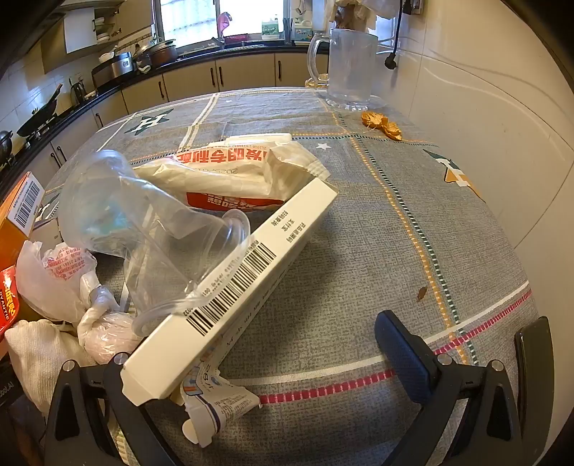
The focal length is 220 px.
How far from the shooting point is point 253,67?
1.01 metres

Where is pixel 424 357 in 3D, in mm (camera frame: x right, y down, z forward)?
(54, 42, 63)

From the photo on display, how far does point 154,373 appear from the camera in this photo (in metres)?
0.06

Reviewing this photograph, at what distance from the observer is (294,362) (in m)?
0.10

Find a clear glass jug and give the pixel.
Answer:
(350,68)

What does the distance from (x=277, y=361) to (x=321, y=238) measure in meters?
0.08

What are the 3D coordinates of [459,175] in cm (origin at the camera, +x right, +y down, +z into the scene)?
(22.9, -9.4, 20.5)

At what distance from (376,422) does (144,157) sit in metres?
0.33

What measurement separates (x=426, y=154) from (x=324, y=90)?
10.84 inches

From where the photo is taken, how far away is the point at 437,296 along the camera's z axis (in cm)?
11.6

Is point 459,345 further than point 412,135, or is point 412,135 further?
point 412,135

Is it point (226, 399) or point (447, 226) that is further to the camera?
point (447, 226)

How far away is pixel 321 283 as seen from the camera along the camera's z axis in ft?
0.41

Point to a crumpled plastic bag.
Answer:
(65, 280)

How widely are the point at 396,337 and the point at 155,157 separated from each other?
0.29 meters

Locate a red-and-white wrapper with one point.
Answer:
[233, 176]

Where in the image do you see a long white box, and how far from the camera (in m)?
(237, 287), 0.081 m

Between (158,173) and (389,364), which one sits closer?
(389,364)

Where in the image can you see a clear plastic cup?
[144, 229]

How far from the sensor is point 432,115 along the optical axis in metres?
0.36

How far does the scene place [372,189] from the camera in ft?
0.58

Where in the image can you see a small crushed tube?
[215,405]

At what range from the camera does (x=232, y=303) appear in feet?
0.26
